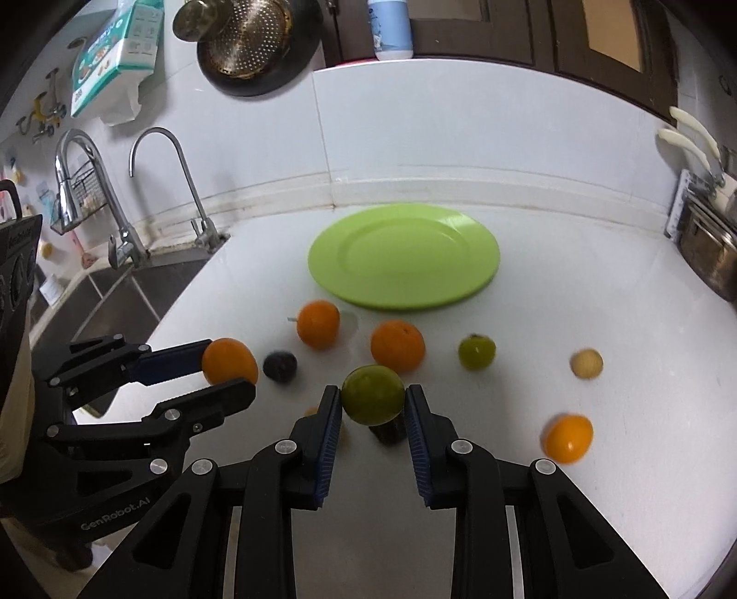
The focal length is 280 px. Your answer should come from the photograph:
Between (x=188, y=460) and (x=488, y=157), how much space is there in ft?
1.761

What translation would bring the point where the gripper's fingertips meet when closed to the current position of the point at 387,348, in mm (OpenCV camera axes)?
(9, -14, 69)

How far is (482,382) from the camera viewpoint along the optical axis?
199mm

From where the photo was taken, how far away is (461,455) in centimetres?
6.8

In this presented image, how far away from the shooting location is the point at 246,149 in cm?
40.7

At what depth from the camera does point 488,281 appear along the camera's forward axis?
0.832 ft

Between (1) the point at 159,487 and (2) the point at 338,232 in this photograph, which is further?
(2) the point at 338,232

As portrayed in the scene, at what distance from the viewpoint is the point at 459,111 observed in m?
0.329

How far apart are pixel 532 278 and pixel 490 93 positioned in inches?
11.40

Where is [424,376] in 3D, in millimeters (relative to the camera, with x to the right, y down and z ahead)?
(39, 45, 210)

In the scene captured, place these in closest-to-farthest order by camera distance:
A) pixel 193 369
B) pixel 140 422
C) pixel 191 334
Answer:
pixel 140 422
pixel 193 369
pixel 191 334

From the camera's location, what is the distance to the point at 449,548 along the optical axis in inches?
4.71

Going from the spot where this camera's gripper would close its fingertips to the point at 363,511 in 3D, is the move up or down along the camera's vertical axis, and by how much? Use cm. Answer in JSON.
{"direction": "down", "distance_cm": 8.2}

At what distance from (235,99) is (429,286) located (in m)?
0.452

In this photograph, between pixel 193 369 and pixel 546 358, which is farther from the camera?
pixel 546 358

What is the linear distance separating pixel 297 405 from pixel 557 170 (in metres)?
0.508

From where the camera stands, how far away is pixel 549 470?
5.8 cm

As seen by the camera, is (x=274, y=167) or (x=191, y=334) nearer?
(x=191, y=334)

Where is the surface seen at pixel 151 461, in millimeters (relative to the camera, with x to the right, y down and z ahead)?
(-75, 49, 65)

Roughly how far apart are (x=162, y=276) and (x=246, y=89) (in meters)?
0.408

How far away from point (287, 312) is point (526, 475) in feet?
0.848

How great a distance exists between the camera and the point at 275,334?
0.851ft

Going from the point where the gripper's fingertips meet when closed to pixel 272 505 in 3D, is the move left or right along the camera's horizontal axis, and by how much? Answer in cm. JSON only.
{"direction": "left", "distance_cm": 2.3}

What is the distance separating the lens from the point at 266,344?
0.251 m

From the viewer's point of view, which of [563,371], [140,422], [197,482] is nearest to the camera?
[197,482]

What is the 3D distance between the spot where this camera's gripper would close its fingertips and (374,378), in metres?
0.020

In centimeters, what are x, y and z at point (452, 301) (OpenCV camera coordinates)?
(7.7, -1.5, 26.4)
